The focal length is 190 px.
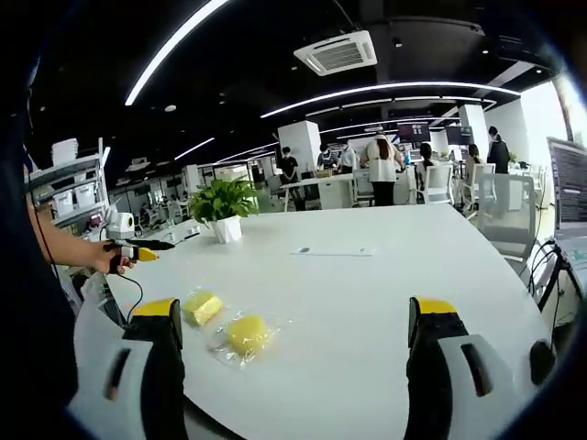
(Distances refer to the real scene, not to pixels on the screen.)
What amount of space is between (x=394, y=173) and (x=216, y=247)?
247.7 cm

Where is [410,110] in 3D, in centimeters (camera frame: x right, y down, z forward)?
(371.6, -342.6, 469.4)

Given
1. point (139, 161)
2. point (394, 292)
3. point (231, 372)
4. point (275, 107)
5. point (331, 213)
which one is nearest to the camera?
point (231, 372)

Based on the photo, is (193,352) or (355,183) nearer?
(193,352)

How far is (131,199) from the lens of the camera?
4.302 meters

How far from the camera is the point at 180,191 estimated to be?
18.400 feet

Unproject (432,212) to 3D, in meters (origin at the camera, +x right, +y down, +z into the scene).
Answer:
(0.699, -0.024, 0.802)

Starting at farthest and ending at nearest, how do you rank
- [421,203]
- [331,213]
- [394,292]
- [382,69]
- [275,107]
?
[275,107] > [382,69] > [421,203] > [331,213] > [394,292]

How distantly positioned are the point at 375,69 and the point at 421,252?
356.9cm

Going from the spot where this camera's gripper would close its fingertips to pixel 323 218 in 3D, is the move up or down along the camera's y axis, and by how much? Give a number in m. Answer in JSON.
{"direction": "up", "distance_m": 0.046}

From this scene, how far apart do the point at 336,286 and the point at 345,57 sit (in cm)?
260.8

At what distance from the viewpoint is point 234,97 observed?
3.022 m

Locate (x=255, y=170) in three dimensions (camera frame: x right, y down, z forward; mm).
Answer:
(-1202, -1412, 5728)

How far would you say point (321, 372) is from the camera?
0.744 feet

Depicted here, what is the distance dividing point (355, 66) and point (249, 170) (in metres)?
4.447

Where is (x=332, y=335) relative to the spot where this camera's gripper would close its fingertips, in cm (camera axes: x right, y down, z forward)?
(5.8, 16.3, 17.7)

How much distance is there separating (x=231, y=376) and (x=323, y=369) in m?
0.154

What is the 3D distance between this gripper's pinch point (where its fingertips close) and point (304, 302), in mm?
326

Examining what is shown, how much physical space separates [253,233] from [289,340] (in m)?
0.764

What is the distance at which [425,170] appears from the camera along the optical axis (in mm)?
2050

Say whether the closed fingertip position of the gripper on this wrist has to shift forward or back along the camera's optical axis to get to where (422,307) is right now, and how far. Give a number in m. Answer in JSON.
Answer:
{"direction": "back", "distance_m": 0.049}

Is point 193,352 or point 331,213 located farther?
point 331,213

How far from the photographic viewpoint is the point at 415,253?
501mm

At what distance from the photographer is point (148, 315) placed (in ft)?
0.228

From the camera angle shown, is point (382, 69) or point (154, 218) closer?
point (382, 69)

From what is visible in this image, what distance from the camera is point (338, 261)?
573mm

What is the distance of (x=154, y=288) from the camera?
0.549 meters
